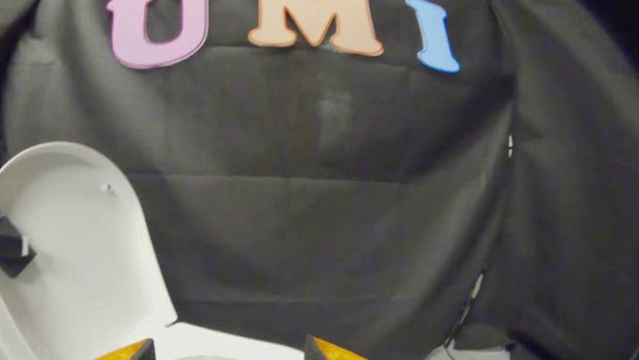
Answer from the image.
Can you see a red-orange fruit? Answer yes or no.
no
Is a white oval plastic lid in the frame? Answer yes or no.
yes
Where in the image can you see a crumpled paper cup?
not in this picture
